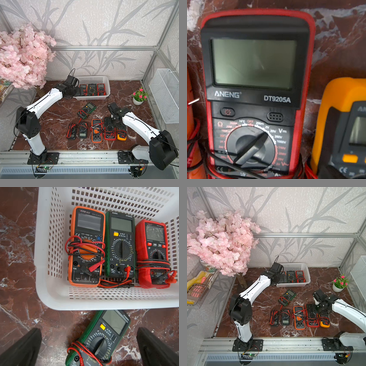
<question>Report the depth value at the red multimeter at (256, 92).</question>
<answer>11.4 cm.</answer>
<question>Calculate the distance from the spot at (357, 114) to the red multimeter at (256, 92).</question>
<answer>7.2 cm.</answer>
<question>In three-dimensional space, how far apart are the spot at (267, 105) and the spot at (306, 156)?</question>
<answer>9.0 cm.</answer>
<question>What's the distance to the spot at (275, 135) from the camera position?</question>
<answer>12.5 cm.</answer>
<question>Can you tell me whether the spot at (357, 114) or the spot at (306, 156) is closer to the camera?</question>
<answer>The spot at (357, 114).</answer>
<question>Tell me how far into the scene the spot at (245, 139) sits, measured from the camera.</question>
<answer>12.7 cm.</answer>
